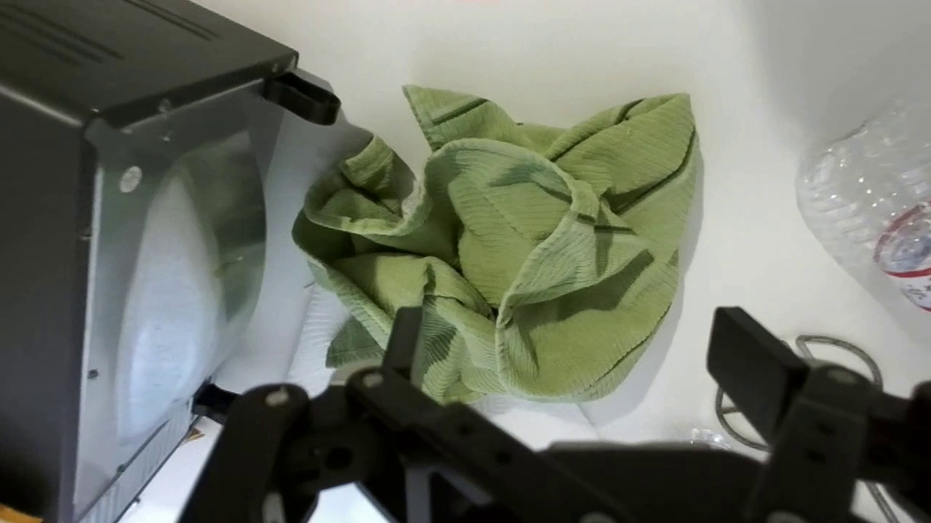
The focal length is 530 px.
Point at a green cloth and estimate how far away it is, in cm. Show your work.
Position in the image: (518, 238)
Edges: (294, 239), (677, 251)
Span in the image = sqrt((677 - 294)^2 + (251 - 239)^2) = 383 px
Physical span ≈ 27.1 cm
Distance from the camera = focal length * physical span / span in the image = 530 * 27.1 / 383 = 37.5 cm
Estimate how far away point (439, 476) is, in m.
0.092
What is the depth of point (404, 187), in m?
0.402
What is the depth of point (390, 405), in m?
0.105
